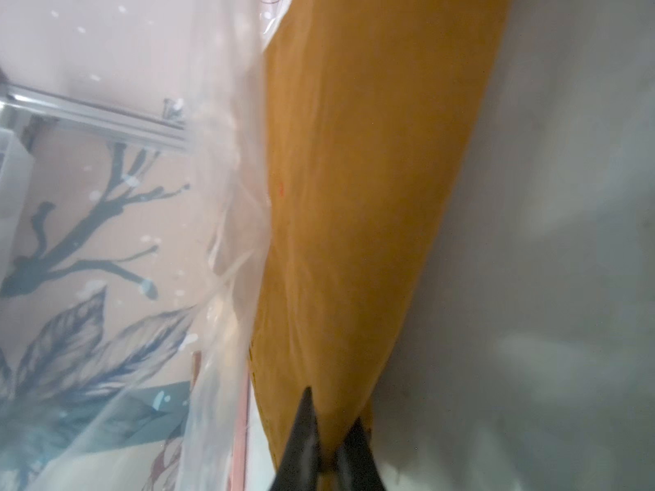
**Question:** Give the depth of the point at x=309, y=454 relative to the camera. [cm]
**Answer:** 6.3

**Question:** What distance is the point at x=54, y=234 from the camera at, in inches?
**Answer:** 18.6

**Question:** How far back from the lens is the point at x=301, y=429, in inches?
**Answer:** 2.8

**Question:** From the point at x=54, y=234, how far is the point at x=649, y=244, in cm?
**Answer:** 68.3

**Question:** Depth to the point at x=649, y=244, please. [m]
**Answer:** 0.056

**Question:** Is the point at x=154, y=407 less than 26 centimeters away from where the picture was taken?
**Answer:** No.

